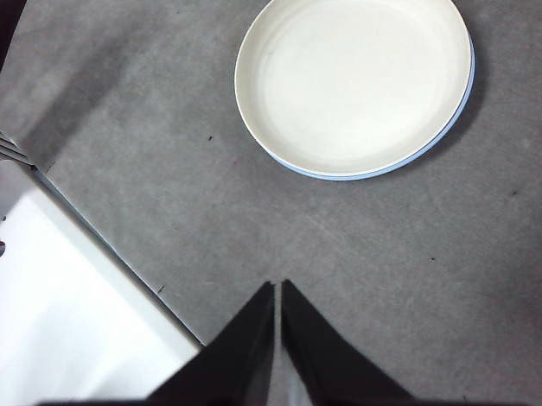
So how far away from us is the white plate at [354, 80] in this picture? (Unit: millimetres) Number only.
363
From where the camera sits, does the spot at pixel [244, 67] lie nearer than the spot at pixel [449, 85]?
No
Along the viewing direction, how far away is the thin blue plate at [406, 161]? (Unit: millimetres) Number only.
308
What's the camera depth reading for the spot at pixel [480, 215]? (Unit: millimetres) Number only.
299
distance camera the spot at pixel [385, 206]
(Unit: millimetres) Number only.
326
